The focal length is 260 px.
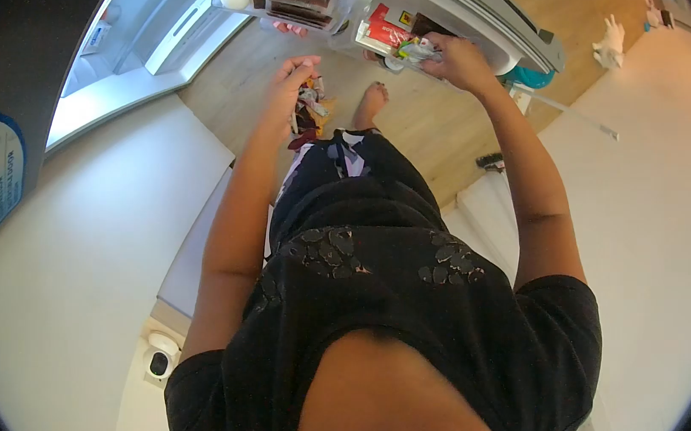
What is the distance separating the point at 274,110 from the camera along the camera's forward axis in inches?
11.82

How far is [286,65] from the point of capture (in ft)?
1.010

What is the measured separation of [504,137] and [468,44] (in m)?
0.137

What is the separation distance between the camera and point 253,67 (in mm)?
949

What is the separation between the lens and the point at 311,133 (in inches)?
13.92

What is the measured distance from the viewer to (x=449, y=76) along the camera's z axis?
0.299 meters

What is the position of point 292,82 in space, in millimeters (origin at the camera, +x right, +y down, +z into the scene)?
(-67, -169, 298)

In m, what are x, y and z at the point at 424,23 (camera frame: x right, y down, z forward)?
(0.132, -0.309, 0.325)

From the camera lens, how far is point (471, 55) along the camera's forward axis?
0.271 meters

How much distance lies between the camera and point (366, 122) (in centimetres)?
107.5

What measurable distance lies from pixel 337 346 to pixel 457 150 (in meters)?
1.357

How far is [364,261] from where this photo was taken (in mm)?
197

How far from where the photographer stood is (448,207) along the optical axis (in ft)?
4.676

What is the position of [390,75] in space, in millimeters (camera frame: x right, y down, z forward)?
(204, -620, 1034)

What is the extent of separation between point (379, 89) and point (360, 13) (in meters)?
0.770
